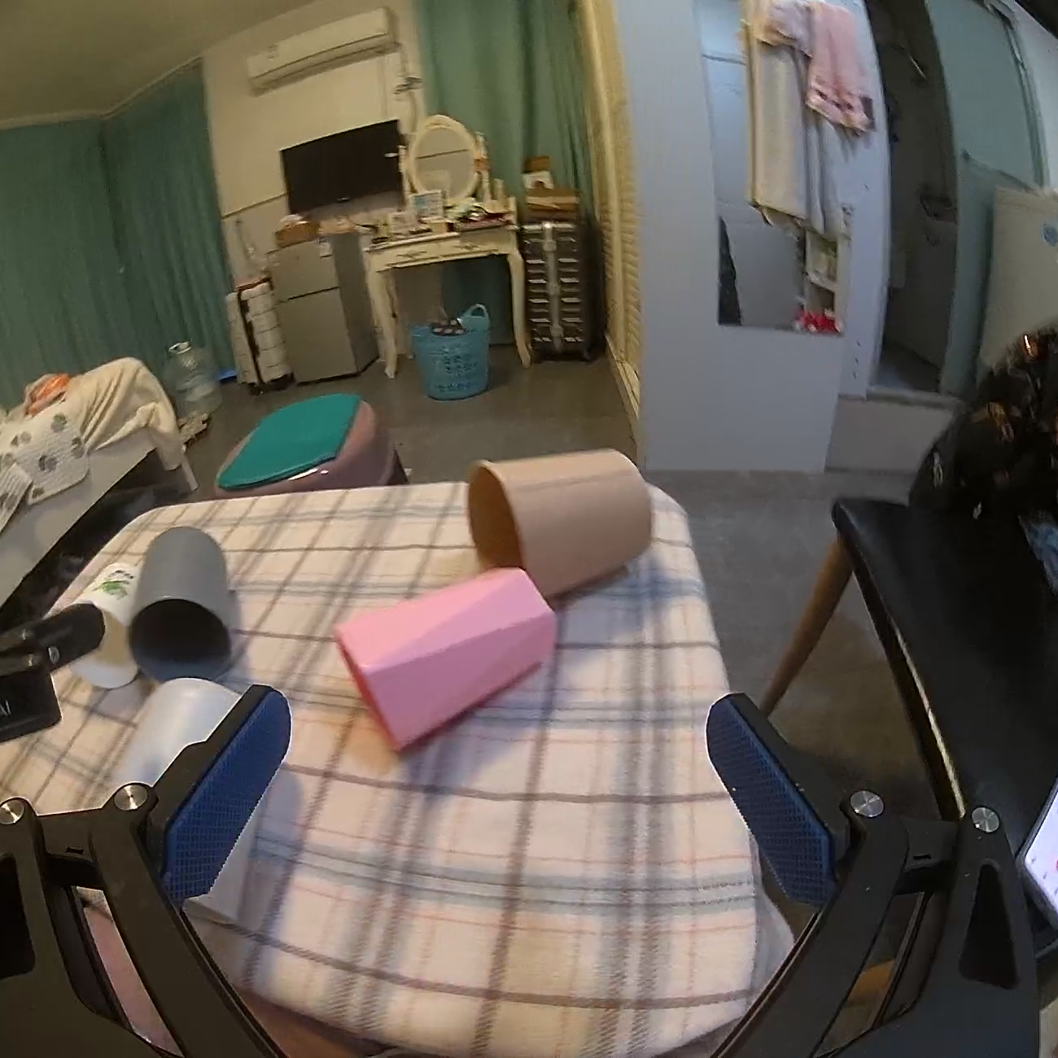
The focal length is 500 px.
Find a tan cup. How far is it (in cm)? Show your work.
Location: (566, 519)
Endpoints: (554, 456), (567, 590)
Size in pixels = √((567 − 554)² + (590 − 456)²) = 135 px
True size ≈ 7.5 cm
Distance = focal length × true size / size in pixels = 500 × 7.5 / 135 = 27.8 cm
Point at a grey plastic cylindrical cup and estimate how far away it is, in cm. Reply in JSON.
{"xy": [182, 592], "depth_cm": 24.8}
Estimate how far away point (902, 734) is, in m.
0.651
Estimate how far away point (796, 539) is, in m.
1.123
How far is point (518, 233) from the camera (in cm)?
199.5
